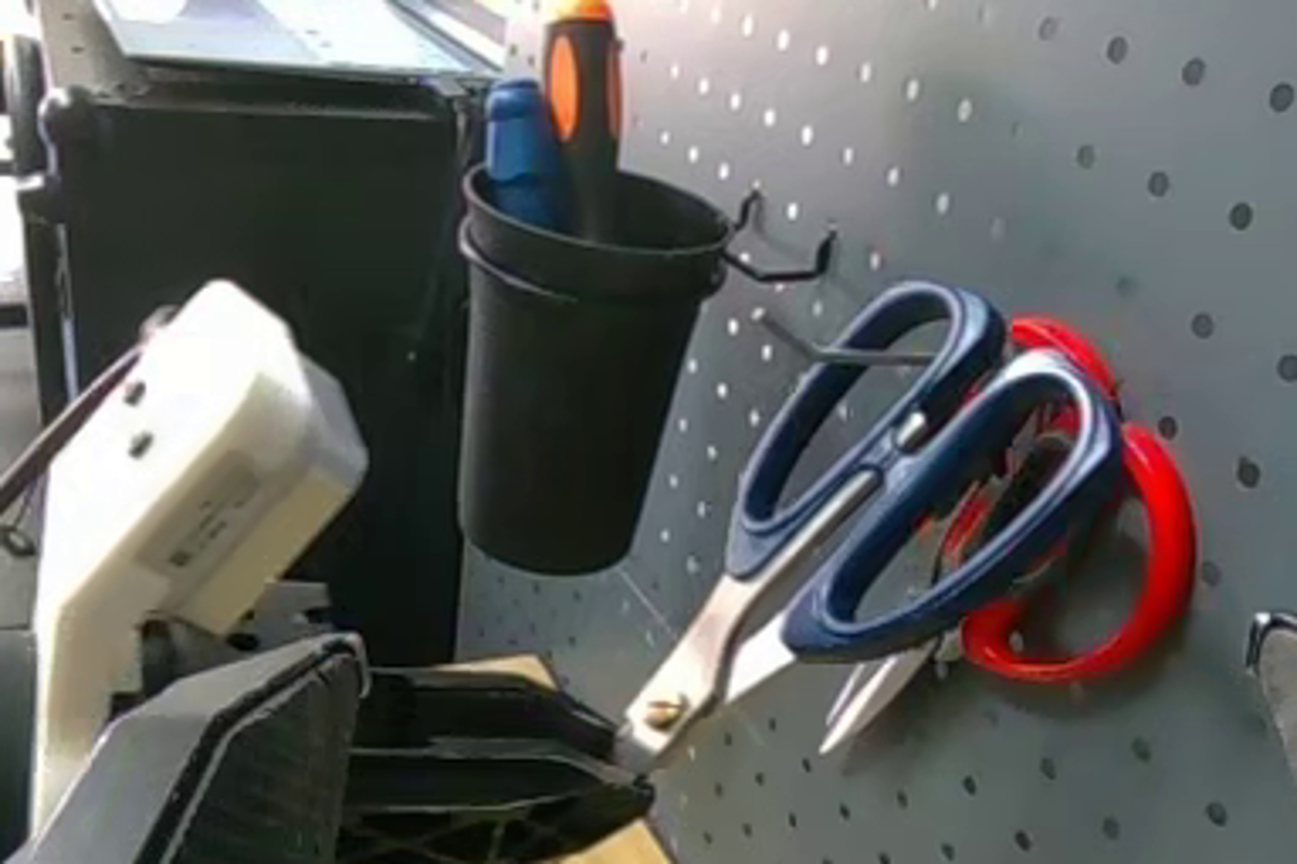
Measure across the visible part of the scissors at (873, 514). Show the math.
Actual size ≈ 12.6 cm
Opposite edges: (624, 764), (1039, 349)
Size in pixels = √((1039 - 624)² + (764 - 349)²) = 587 px
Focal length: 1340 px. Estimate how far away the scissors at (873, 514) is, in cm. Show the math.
Depth = focal length · actual size / size in pixels = 1340 · 12.6 / 587 = 28.8 cm
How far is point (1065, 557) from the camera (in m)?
0.32
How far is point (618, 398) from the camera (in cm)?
39.4
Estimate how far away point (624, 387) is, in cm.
39.3
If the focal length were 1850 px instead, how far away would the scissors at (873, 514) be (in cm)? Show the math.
Depth = focal length · actual size / size in pixels = 1850 · 12.6 / 587 = 39.7 cm
